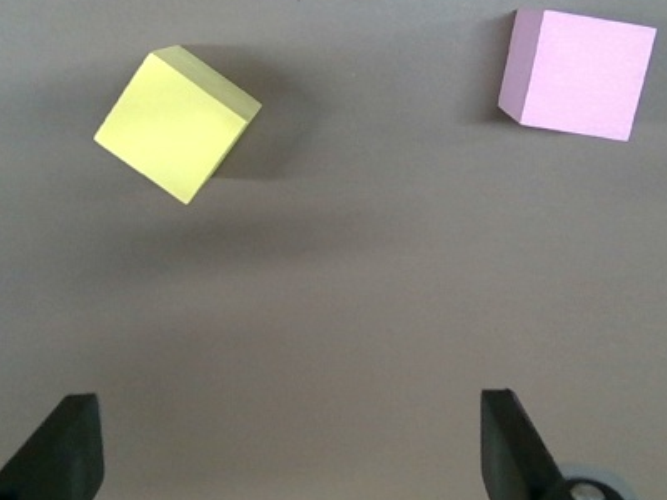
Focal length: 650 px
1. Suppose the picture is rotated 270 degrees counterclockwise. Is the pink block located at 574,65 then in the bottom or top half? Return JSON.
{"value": "bottom"}
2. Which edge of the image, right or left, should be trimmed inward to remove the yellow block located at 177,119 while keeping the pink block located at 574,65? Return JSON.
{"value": "left"}
